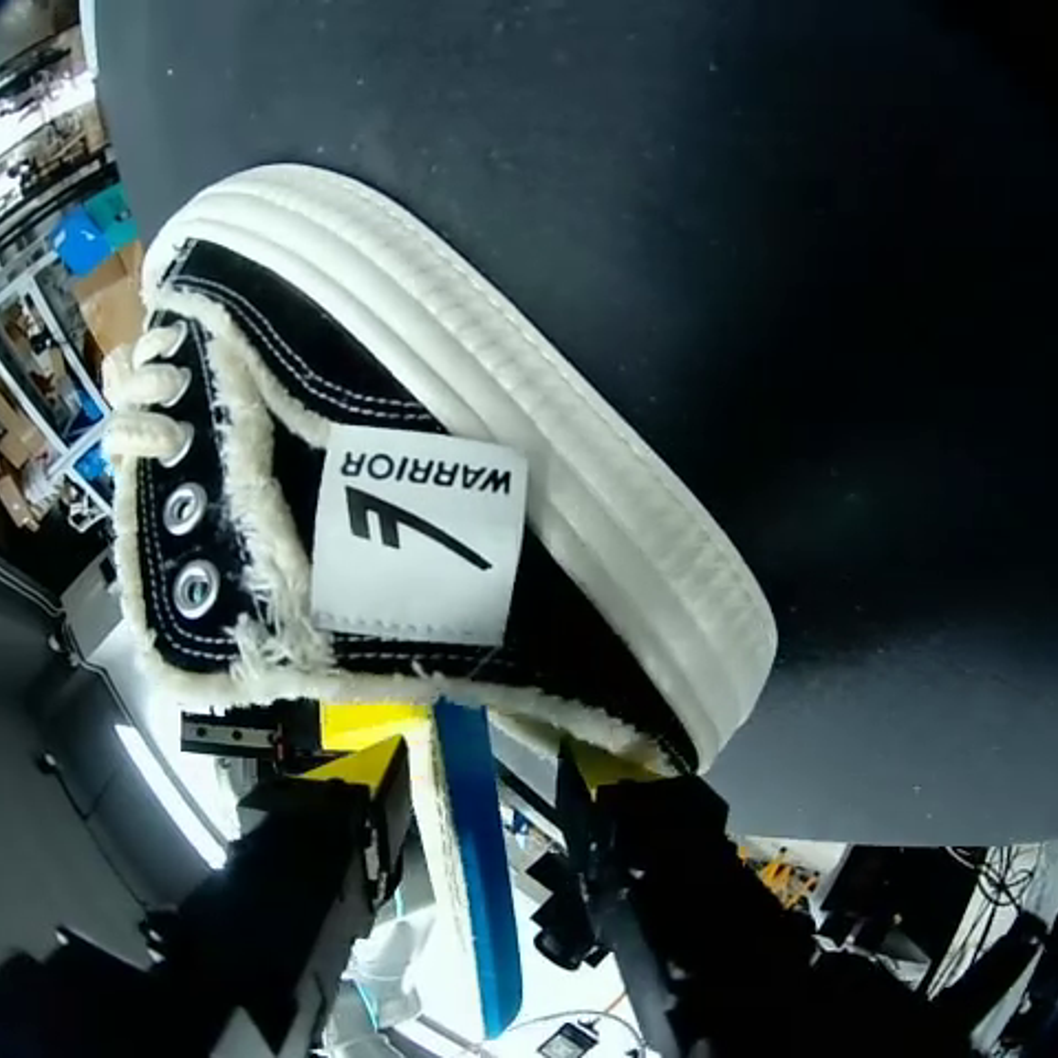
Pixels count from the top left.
How wide does the white label measure? Report lengths in centimetres.

3.4 centimetres.

What's the camera's distance to the white label? Report lengths in centimetres.

7.4 centimetres.

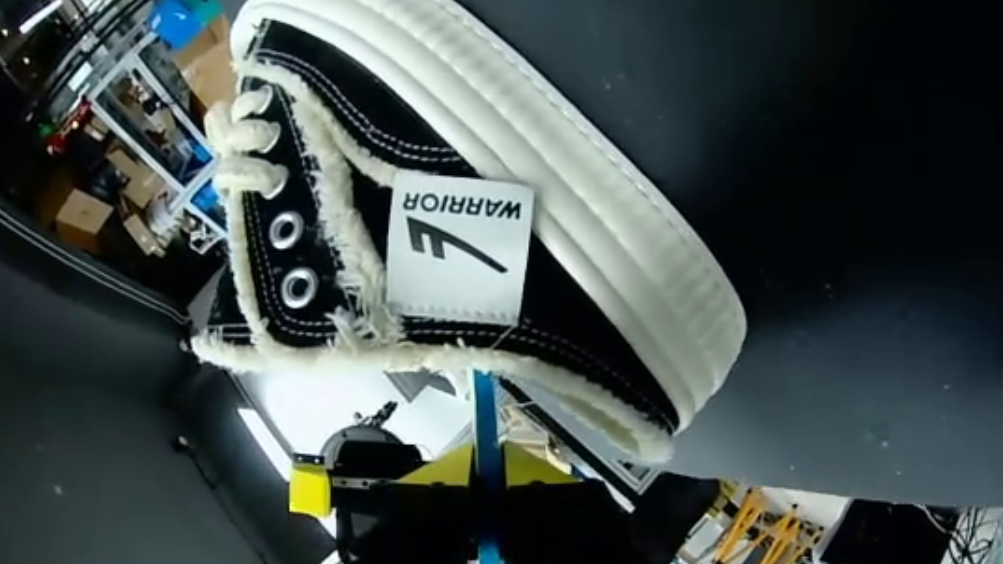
What's the camera's distance to the shoe? Report lengths in centimetres.

9.7 centimetres.

